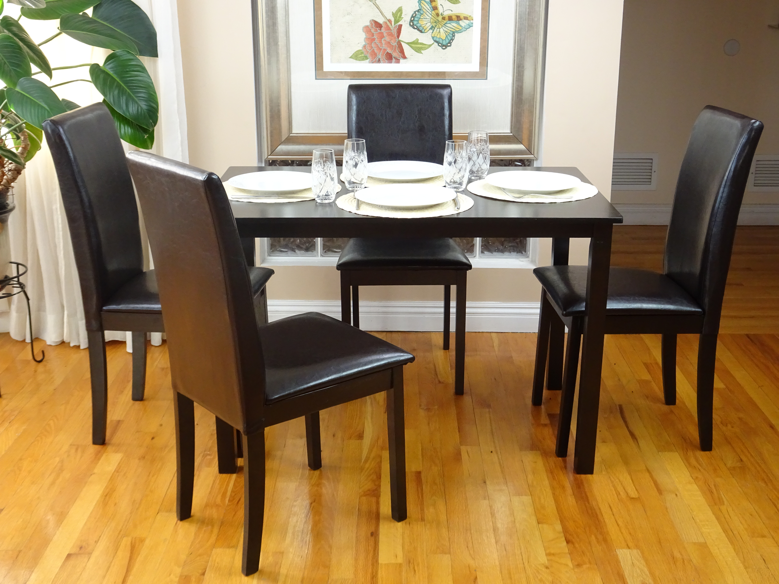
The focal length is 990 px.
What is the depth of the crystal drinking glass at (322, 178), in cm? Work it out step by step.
Opposite edges: (323, 148), (325, 203)
Physical span ≈ 14.8 cm
Apparent span = √((325 − 323)² + (203 − 148)²) = 55 px
Distance from the camera = focal length × physical span ÷ apparent span = 990 × 14.8 ÷ 55 = 266.4 cm
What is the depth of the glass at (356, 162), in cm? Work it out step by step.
Opposite edges: (355, 138), (355, 192)
Physical span ≈ 15.1 cm
Apparent span = 192 − 138 = 54 px
Distance from the camera = focal length × physical span ÷ apparent span = 990 × 15.1 ÷ 54 = 276.8 cm
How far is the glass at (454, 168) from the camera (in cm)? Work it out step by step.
Opposite edges: (457, 139), (455, 191)
Physical span ≈ 14.5 cm
Apparent span = √((457 − 455)² + (191 − 139)²) = 52 px
Distance from the camera = focal length × physical span ÷ apparent span = 990 × 14.5 ÷ 52 = 276.1 cm
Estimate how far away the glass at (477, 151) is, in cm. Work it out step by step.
Opposite edges: (477, 130), (480, 178)
Physical span ≈ 14.5 cm
Apparent span = √((480 − 477)² + (178 − 130)²) = 48 px
Distance from the camera = focal length × physical span ÷ apparent span = 990 × 14.5 ÷ 48 = 299.1 cm
